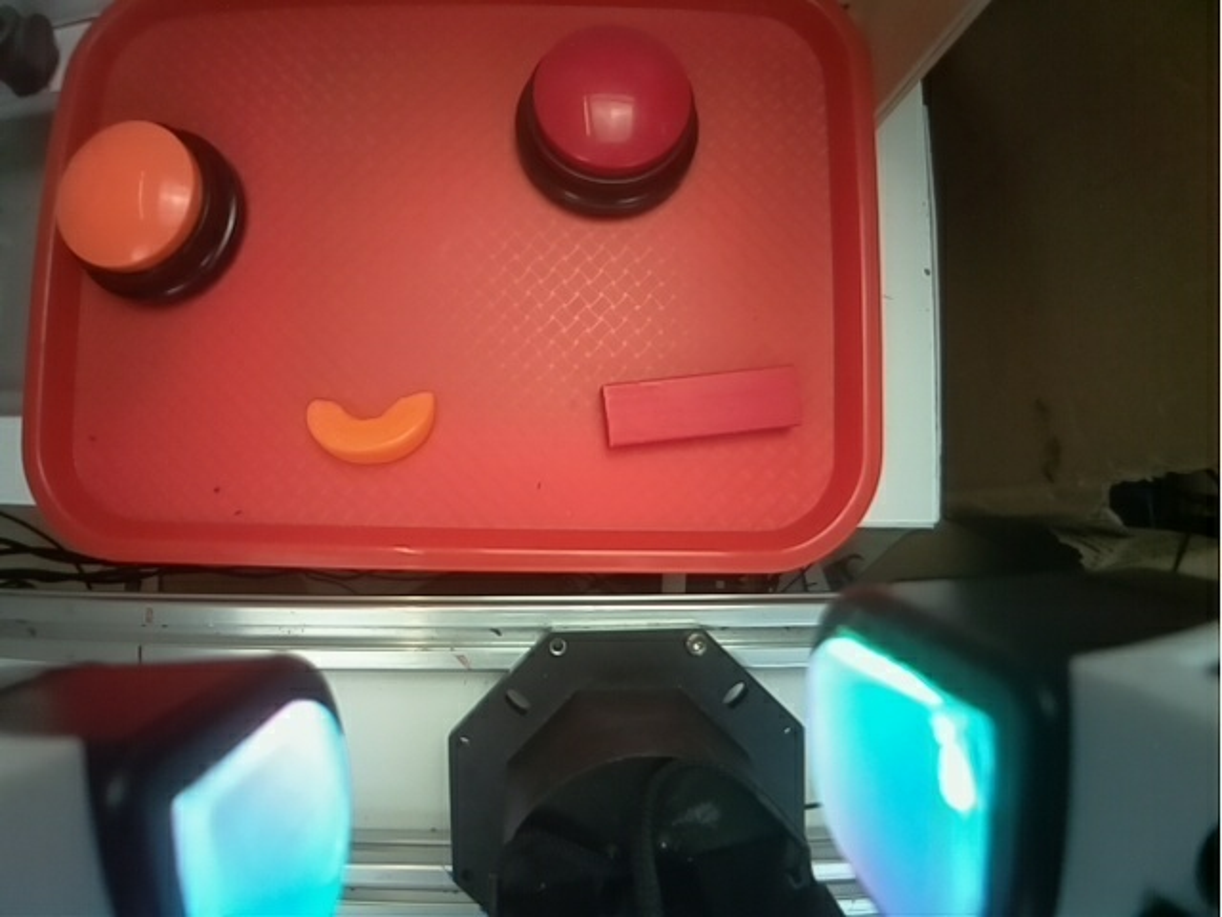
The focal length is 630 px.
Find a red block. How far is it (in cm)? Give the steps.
Location: (701, 405)
Edges: (606, 417), (800, 395)
Apparent span = √((800 - 606)² + (417 - 395)²) = 195 px
Physical span ≈ 9.0 cm
Depth = focal length × physical span / apparent span = 630 × 9.0 / 195 = 29.1 cm
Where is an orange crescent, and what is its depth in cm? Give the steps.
Location: (373, 430)
Edges: (313, 434), (433, 426)
Apparent span = √((433 - 313)² + (434 - 426)²) = 120 px
Physical span ≈ 5.5 cm
Depth = focal length × physical span / apparent span = 630 × 5.5 / 120 = 28.9 cm
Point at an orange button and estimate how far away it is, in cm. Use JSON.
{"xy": [140, 201], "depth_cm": 26.1}
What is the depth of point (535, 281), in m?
0.298
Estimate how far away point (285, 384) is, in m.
0.293
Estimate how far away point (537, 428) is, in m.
0.295
